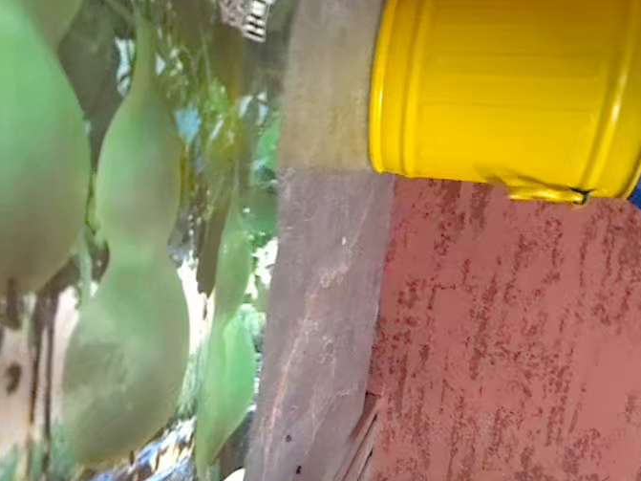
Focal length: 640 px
A straight line from the green gourd seed bag at column 75, row 237 to the spot at column 93, row 326 would be 0.6 in long.
A straight line from the spot at column 46, row 20 to the spot at column 465, row 100 would be 10.0 in long.
A straight line from the spot at column 220, row 457 to the spot at column 454, row 104 would be 7.9 in long.
A straight line from the spot at column 433, row 168 to the spot at column 475, row 41 would be 2.3 in long.
The camera is separated from the spot at column 93, row 326 by 4.0 in.
Of the green gourd seed bag at column 75, row 237 and the spot at column 465, row 100, the one nearer the lens is the green gourd seed bag at column 75, row 237.
